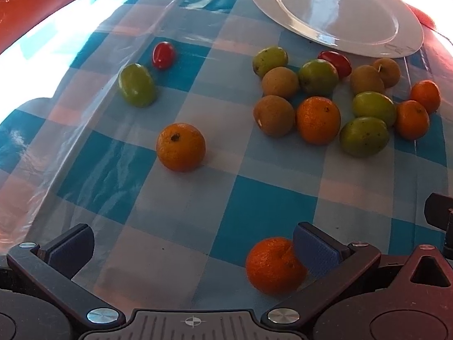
- If a flashlight at the orange at pixel 181,143 were aimed straight at the green fruit at pixel 366,103, which way across the photo would its beam point, right or left?
- Right.
- Which direction, right or left in the image, do you nudge the green fruit at pixel 366,103 to move it nearer the orange at pixel 181,143?
- Left.
